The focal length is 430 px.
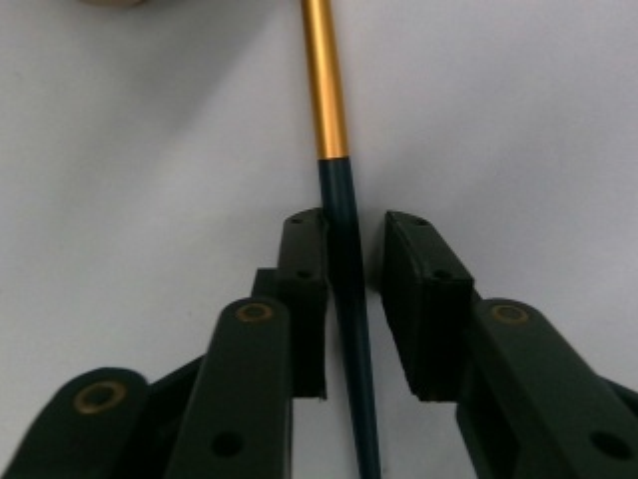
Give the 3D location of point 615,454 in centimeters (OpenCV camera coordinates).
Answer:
(3.3, 2.4, 4.8)

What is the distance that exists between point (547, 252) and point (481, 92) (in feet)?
0.138

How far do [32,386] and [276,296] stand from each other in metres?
0.097

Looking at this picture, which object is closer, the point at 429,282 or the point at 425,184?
the point at 429,282

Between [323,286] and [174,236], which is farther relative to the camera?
[174,236]

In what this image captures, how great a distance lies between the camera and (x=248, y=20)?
0.324 ft

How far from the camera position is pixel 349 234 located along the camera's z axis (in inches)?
3.65

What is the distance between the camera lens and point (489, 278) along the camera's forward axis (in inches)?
4.31

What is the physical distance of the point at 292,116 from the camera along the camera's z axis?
10.3 cm

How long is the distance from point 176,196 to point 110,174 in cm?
1.8

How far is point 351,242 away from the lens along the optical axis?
3.67 inches

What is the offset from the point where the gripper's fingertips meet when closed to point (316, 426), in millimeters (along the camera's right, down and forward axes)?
(-8, 45, 7)

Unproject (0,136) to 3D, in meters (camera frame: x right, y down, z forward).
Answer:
(-0.080, -0.026, 0.107)

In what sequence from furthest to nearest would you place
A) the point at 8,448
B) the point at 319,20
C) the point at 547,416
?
the point at 8,448, the point at 319,20, the point at 547,416

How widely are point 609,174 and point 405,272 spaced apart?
61 millimetres

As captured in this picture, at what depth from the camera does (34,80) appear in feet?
0.339

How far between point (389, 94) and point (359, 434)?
0.286 ft

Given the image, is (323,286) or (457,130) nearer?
(323,286)

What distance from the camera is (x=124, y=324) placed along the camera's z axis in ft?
0.383

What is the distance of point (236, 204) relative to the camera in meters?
0.108

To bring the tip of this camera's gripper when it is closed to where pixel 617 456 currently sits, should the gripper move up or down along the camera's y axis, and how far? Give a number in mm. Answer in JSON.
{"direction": "down", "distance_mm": 16}

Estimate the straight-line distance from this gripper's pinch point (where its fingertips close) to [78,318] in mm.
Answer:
75

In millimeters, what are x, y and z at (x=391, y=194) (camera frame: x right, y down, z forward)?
(18, -11, 106)

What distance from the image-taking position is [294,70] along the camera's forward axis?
101 millimetres

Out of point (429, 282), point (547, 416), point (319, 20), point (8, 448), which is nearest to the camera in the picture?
point (547, 416)

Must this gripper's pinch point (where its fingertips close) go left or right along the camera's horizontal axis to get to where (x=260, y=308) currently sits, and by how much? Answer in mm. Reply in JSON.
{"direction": "left", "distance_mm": 17}

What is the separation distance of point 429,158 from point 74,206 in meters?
0.090
